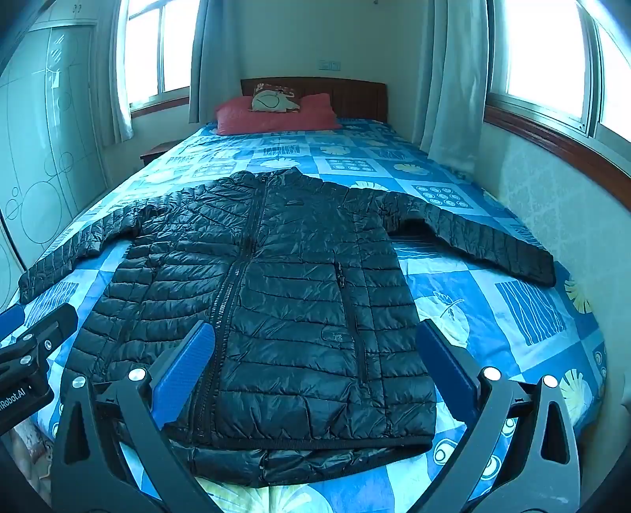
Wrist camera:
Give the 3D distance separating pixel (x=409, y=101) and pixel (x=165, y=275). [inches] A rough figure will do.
63 inches
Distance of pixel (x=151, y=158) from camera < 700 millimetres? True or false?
false
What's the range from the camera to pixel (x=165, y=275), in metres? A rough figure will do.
0.33 metres
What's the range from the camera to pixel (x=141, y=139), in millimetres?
1679 millimetres
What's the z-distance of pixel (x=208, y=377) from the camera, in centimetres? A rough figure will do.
21 centimetres
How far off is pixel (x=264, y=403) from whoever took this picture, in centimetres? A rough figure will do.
20 centimetres
